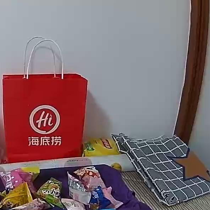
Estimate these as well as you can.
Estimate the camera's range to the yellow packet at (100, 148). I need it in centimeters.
70.4
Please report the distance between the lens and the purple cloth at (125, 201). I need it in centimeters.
46.8
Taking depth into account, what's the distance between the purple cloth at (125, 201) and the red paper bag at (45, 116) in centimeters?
30.8
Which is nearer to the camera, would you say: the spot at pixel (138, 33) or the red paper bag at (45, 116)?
red paper bag at (45, 116)
